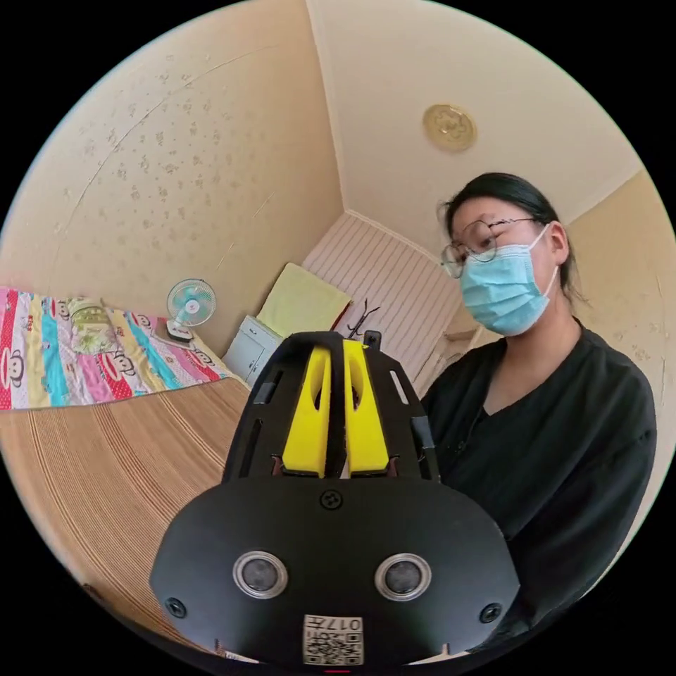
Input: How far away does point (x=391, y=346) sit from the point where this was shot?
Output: 2.77m
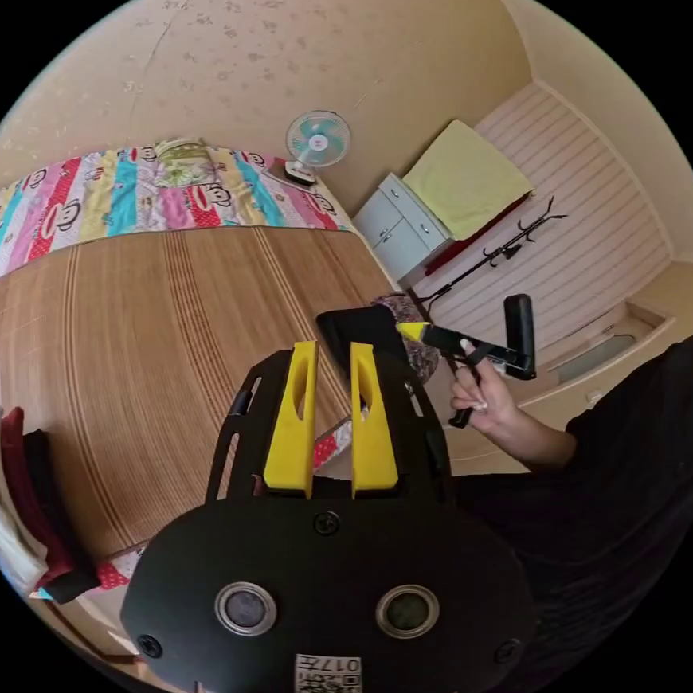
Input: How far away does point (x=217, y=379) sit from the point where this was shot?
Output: 0.55m
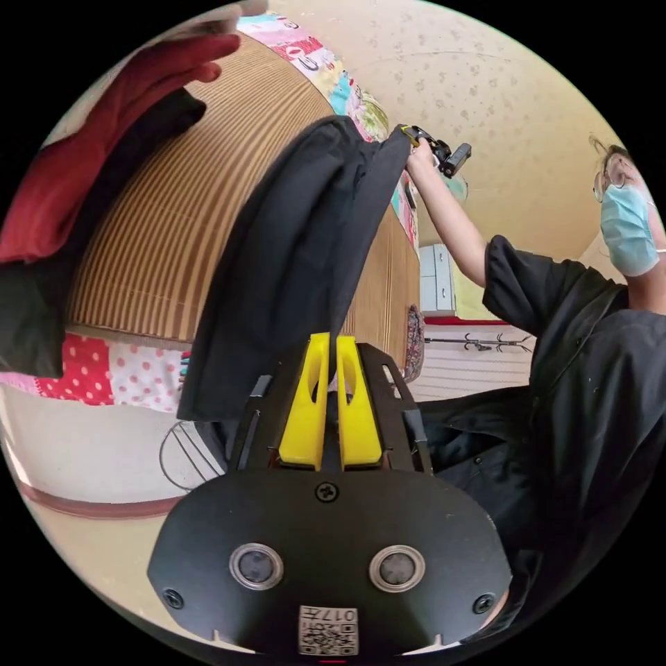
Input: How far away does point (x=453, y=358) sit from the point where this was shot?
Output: 2.42m
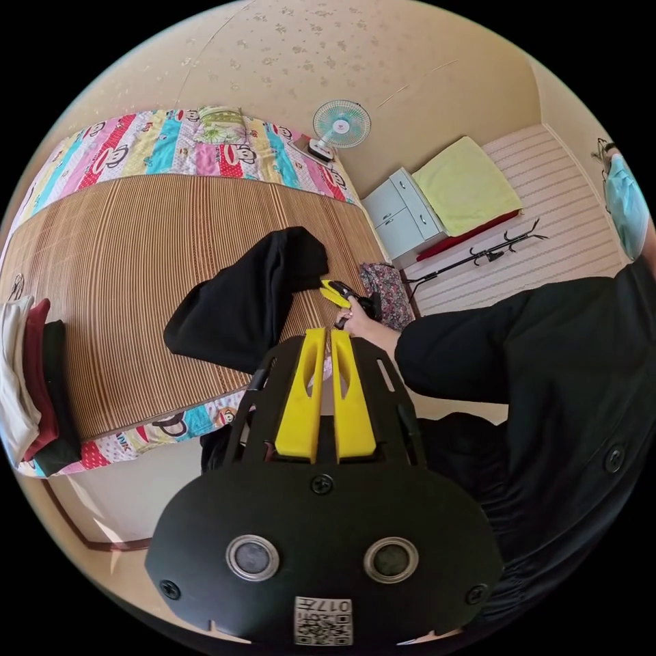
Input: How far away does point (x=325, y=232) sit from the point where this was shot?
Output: 0.85m
